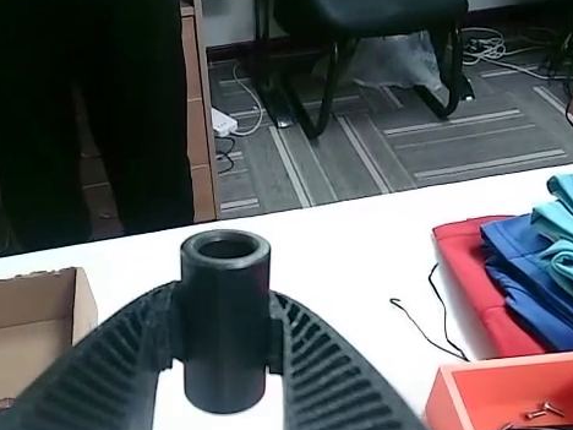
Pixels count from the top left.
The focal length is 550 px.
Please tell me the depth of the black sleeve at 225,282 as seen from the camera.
Close to 13cm.

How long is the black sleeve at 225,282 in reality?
around 5cm

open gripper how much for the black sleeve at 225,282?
Probably around 2cm.

